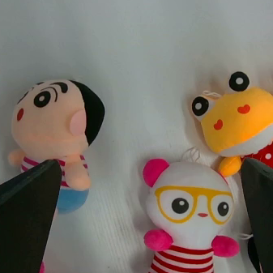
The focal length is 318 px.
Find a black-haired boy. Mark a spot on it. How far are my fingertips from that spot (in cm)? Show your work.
Where the fingertips would meet: at (149, 167), depth ~ 14.9 cm
Black-haired boy: at (54, 130), depth ~ 34.6 cm
Ahead = object depth - fingertip depth = 34.6 - 14.9 = 19.7 cm
Right of the fingertips ~ -10.2 cm
Down from the fingertips ~ -1.5 cm
Total distance = sqrt(ahead**2 + right**2 + down**2) = sqrt(19.7**2 + (-10.2)**2 + (-1.5)**2) = 22.2 cm
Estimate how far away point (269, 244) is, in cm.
11.3
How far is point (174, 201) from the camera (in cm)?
40.3
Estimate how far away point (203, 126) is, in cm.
46.6
